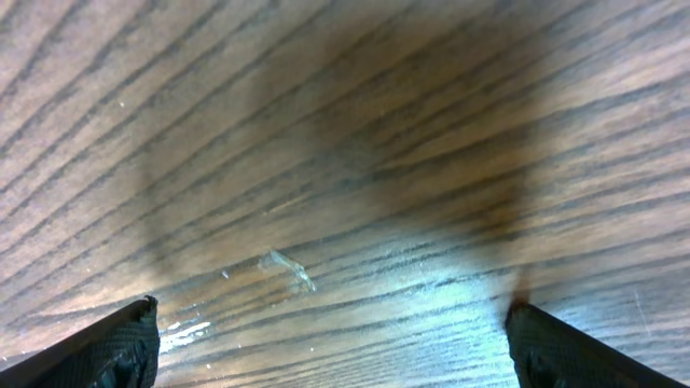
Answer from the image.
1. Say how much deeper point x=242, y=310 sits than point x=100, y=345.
1.6 inches.
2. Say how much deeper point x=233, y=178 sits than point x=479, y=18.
0.9 inches.
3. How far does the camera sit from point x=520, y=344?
3.6 inches.
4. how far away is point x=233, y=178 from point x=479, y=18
2.7 inches.
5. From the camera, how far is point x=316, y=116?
3.2 inches.
